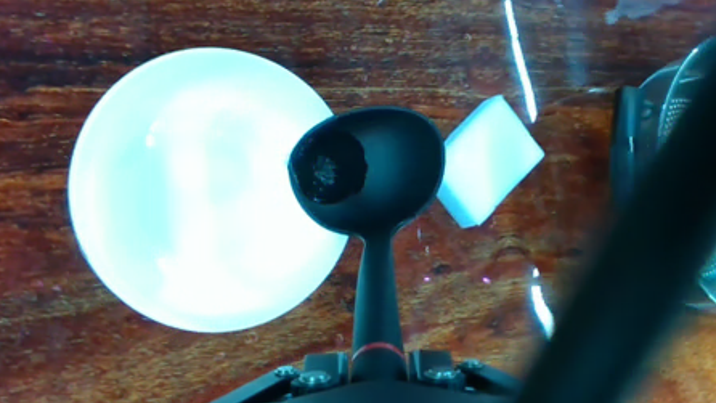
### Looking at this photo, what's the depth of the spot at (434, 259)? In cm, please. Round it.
~63 cm.

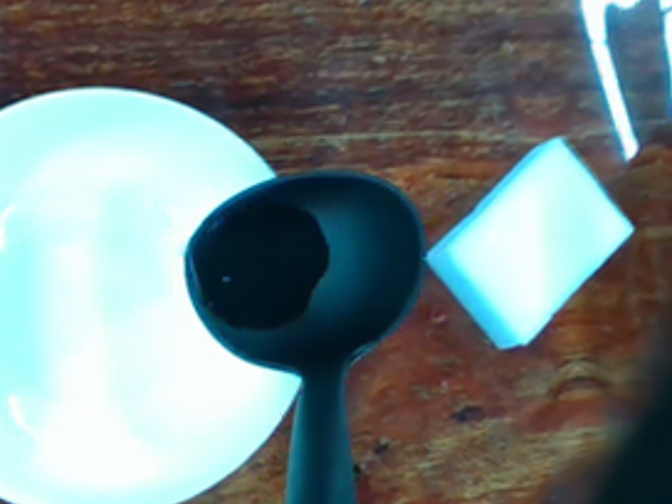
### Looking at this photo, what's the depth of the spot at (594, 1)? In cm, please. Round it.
~69 cm.

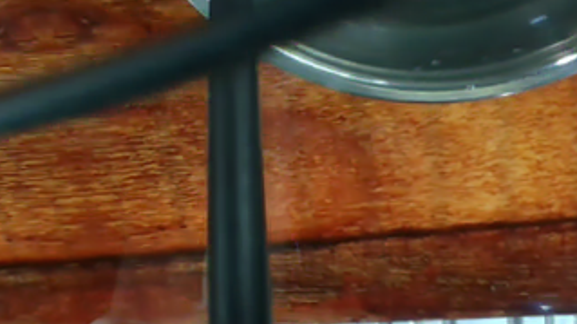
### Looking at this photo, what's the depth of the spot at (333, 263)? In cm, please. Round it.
~52 cm.

